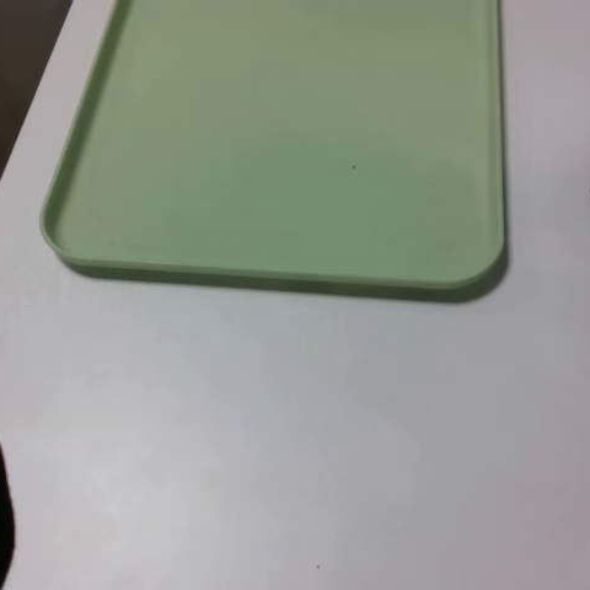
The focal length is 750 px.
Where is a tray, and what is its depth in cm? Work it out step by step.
Pixel: (279, 137)
Endpoints: (64, 149), (502, 149)
Size in pixels = 502 − 64 = 438 px
Physical size ≈ 25.5 cm
Distance from the camera = focal length × physical size / size in pixels = 750 × 25.5 / 438 = 43.7 cm
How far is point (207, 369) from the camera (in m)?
0.38
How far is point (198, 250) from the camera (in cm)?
41.3
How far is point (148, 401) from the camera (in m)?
0.37
